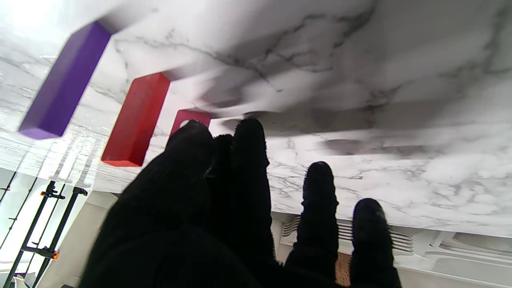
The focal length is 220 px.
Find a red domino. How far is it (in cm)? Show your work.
Position in the image: (137, 118)
Edge pixels: (119, 113), (155, 126)
Size in pixels = √((155 − 119)² + (126 − 113)²) = 38 px
Real size ≈ 1.7 cm
Depth = focal length × real size / size in pixels = 220 × 1.7 / 38 = 9.8 cm
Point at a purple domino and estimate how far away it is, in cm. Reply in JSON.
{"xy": [50, 112], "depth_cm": 6.5}
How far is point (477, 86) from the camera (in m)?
0.07
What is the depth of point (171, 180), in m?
0.07
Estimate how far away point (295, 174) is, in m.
0.21
